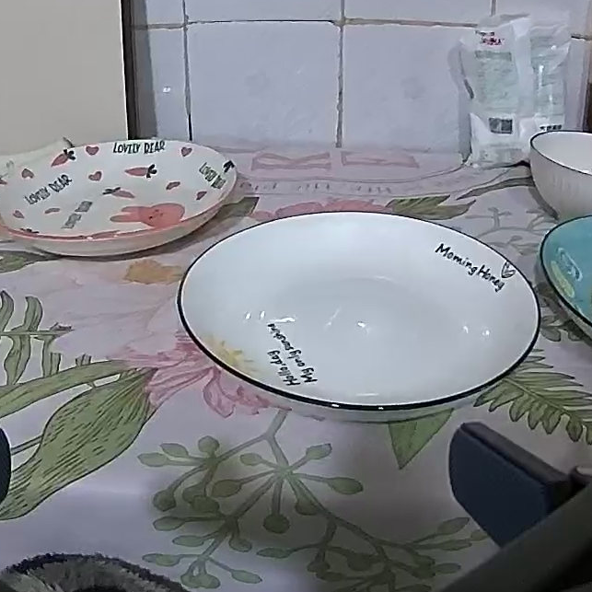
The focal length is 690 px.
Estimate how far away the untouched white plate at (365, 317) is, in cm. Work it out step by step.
True size: about 19.8 cm
Edge pixels: (180, 316), (539, 316)
Size in pixels = 539 - 180 = 359 px
Depth = focal length * true size / size in pixels = 690 * 19.8 / 359 = 38.1 cm
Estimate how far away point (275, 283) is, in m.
0.43
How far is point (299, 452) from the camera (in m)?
0.32
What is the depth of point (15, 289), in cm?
46.3
